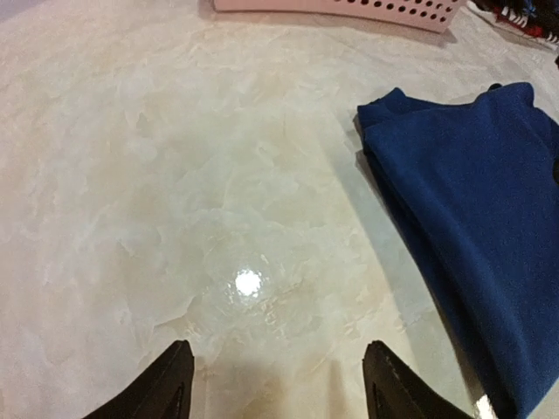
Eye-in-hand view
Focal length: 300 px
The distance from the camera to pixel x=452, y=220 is 0.153 meters.
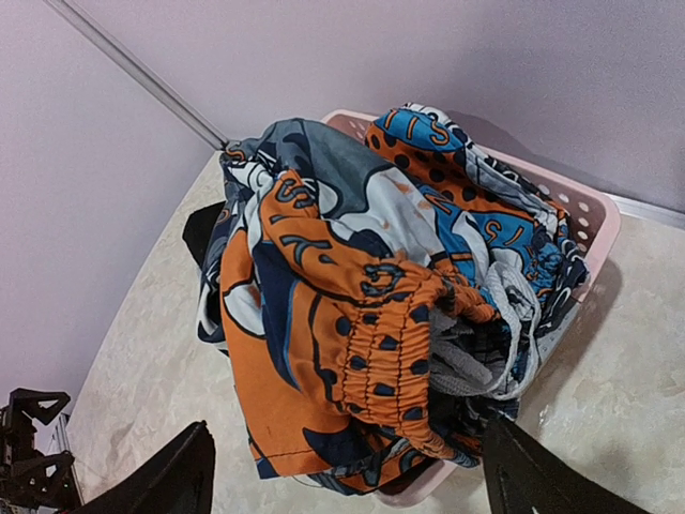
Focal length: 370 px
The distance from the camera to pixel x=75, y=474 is 0.480 meters.
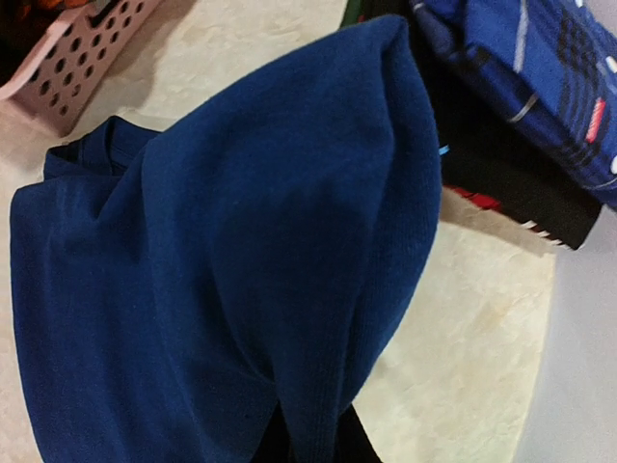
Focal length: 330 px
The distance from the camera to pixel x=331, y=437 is 0.068 meters.
